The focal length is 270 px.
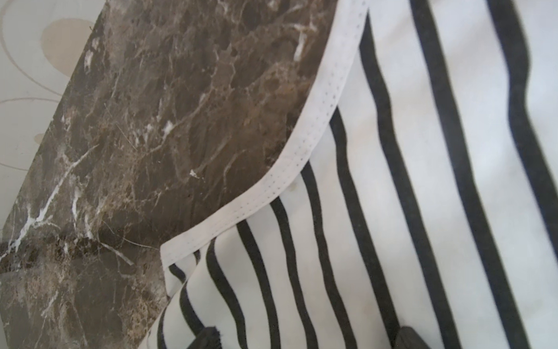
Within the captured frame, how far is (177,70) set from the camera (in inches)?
6.49

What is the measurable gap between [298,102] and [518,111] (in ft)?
0.253

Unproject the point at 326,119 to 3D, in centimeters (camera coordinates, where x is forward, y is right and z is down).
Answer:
(10.6, 1.9, -2.0)

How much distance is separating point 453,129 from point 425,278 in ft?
0.152

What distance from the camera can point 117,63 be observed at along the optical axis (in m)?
0.201

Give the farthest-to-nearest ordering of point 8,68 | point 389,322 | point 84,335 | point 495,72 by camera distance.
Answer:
point 8,68 > point 84,335 > point 389,322 > point 495,72

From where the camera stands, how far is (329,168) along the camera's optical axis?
4.12 inches

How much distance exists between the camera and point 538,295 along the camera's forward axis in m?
0.066

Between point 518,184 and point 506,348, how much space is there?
4.7 centimetres

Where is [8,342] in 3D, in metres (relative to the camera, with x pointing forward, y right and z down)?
(0.321, -0.297, 0.175)

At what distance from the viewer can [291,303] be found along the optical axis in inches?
4.48

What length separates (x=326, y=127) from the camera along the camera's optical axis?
0.106m

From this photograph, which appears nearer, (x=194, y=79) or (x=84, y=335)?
(x=194, y=79)

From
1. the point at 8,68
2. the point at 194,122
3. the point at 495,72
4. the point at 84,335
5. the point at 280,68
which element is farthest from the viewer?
the point at 8,68

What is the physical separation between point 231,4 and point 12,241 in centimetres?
34.6

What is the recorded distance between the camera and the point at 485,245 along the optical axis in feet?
0.240

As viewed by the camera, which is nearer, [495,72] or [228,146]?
[495,72]

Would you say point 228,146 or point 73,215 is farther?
point 73,215

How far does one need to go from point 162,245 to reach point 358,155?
12.9 cm

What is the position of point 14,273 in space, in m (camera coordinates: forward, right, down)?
(0.310, -0.278, 0.100)

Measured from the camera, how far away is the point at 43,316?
0.884 ft

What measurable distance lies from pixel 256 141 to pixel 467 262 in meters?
0.097

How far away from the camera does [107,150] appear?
0.208 meters
